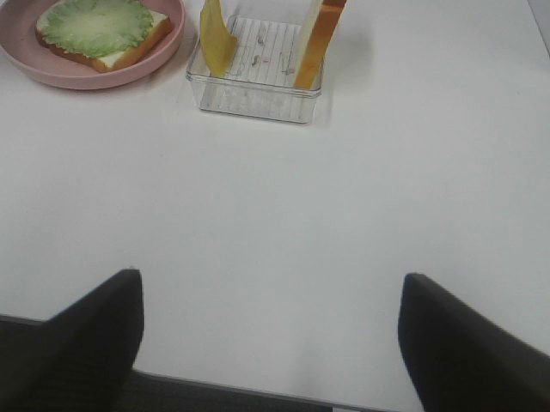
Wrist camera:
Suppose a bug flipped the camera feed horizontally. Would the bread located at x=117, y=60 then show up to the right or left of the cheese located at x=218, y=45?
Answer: Right.
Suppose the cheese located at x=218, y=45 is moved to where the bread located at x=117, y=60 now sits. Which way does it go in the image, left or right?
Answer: Left.
